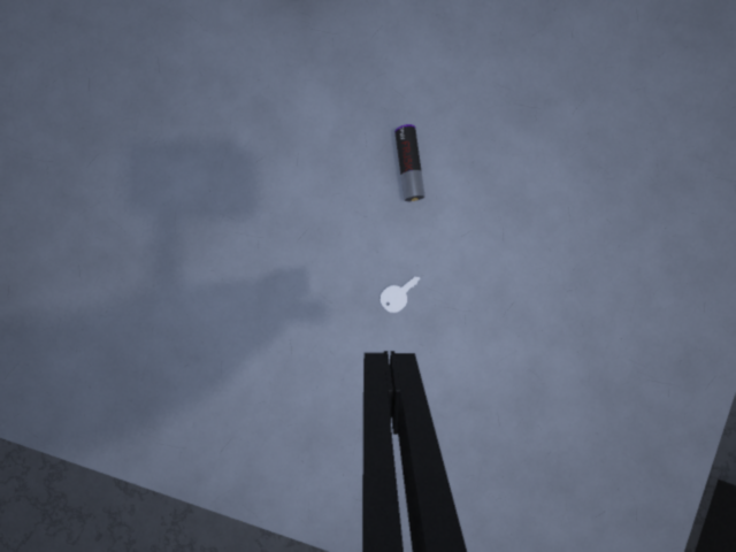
**Kindly provide the distance between the battery near (409, 162) and the key near (397, 296). Round it.**
Estimated: 13cm.

**Kindly provide the distance between the point at (107, 79) and the point at (436, 211). Round it.**
Estimated: 36cm.

**Kindly provide the distance between the point at (67, 220) and the point at (381, 166). Round it.**
Estimated: 32cm.

**Kindly provide the distance between the point at (641, 148) and the point at (366, 75). Round it.**
Estimated: 30cm.

**What's the camera's distance to the key near (397, 296)? Round it.**
31cm.

**Range to the point at (641, 148)? Round it.**
Somewhere near 33cm.

